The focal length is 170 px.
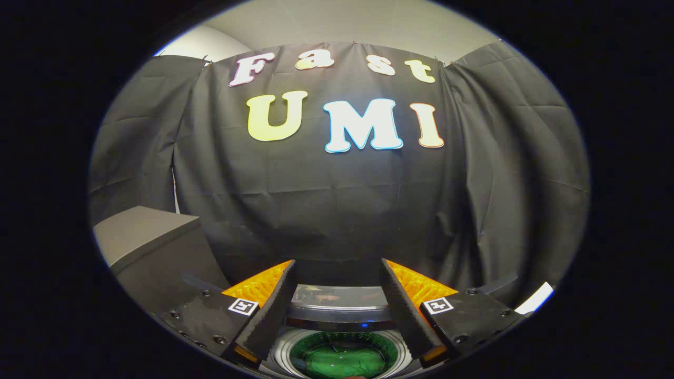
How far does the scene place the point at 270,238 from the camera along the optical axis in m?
0.77

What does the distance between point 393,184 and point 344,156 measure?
27.0cm

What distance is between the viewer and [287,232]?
0.77m

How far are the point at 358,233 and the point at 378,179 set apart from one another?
300 mm

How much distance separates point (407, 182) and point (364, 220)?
0.29 m

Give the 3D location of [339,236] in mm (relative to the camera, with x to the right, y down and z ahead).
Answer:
(-8, 209, 780)

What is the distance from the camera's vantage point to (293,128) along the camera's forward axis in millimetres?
741

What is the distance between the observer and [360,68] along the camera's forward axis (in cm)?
70.0

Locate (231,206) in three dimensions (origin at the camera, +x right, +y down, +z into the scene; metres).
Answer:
(-0.543, 0.054, 0.737)

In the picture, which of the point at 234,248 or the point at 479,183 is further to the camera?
the point at 234,248

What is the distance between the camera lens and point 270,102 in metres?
0.71

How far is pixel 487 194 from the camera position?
0.57 m

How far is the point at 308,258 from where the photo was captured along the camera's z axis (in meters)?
0.78

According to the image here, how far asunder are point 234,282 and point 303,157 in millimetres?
909

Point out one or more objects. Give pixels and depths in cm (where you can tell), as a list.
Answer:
- crumpled green cloth (342,362)
- lid (337,296)
- drum (284,351)
- washer (341,321)
- grey box (142,234)
- wall (337,210): 77.3 cm

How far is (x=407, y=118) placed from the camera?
74.3 centimetres

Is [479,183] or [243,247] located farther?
[243,247]
